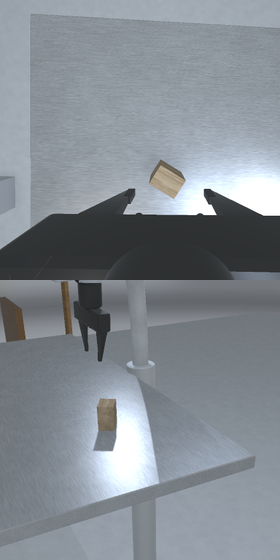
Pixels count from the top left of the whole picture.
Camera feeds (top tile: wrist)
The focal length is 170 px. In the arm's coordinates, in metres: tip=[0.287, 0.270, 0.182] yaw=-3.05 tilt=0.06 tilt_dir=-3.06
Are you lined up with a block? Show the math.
Block: at (167, 179)
Spot straight below the gripper: (164, 160)
Error right in the picture ~ 0.002 m
Error up in the picture ~ -0.020 m
Picture right, in the arm's axes = (cos(yaw), sin(yaw)) = (cos(-3.05), sin(-3.05)) = (-0.996, -0.091)
Picture up, in the arm's axes = (-sin(yaw), cos(yaw)) = (0.091, -0.996)
Move = error right * picture right + error up * picture up = 0.002 * (-0.996, -0.091) + (-0.020) * (0.091, -0.996) = (-0.004, 0.020) m
New position = tip + move = (0.287, 0.270) + (-0.004, 0.020) = (0.283, 0.290) m
Distance to move = sqrt((-0.004)**2 + 0.020**2) = 0.02040 m
Lined up (within 0.02 m)? 0.02040 >= 0.02, so no
